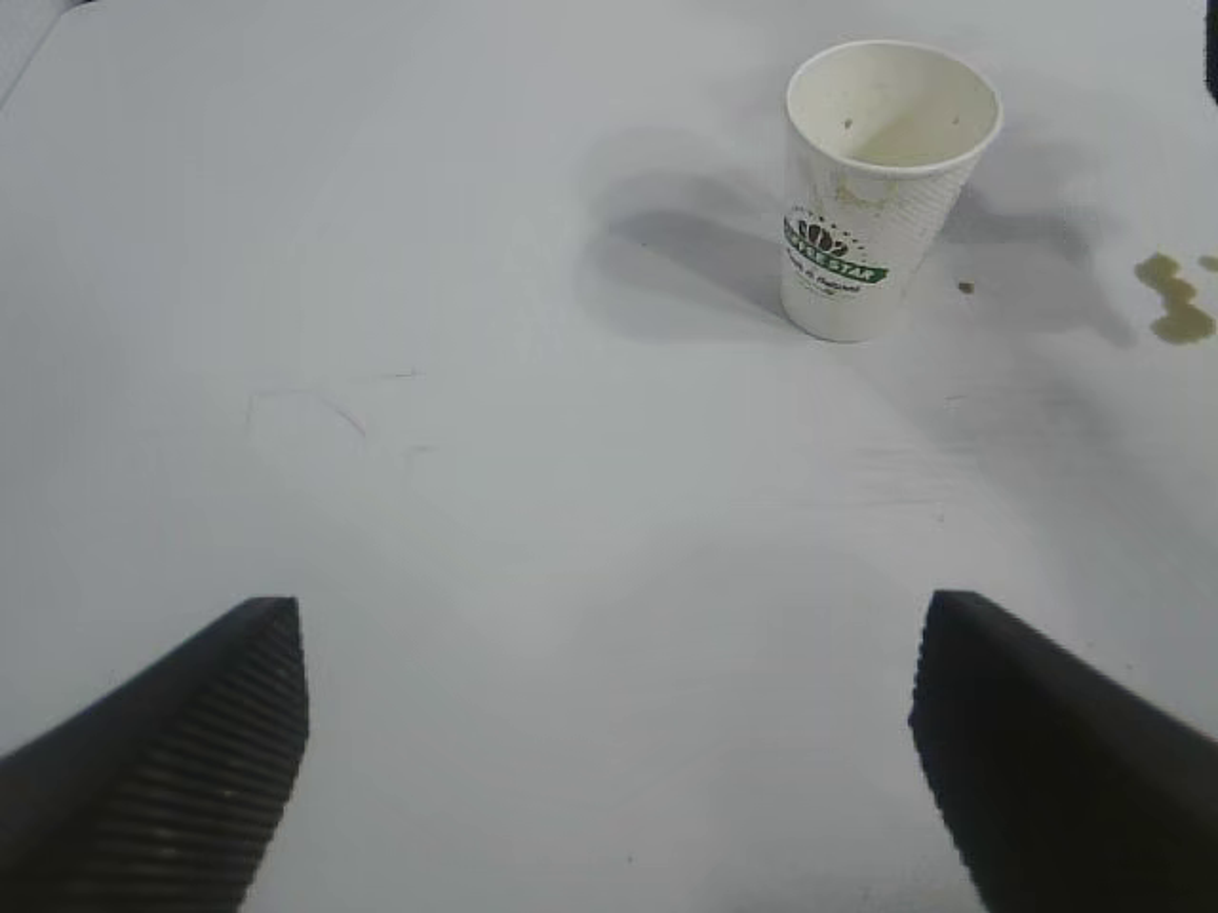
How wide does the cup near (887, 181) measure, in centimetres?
About 7.8 cm

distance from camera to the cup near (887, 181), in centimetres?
About 38.8 cm

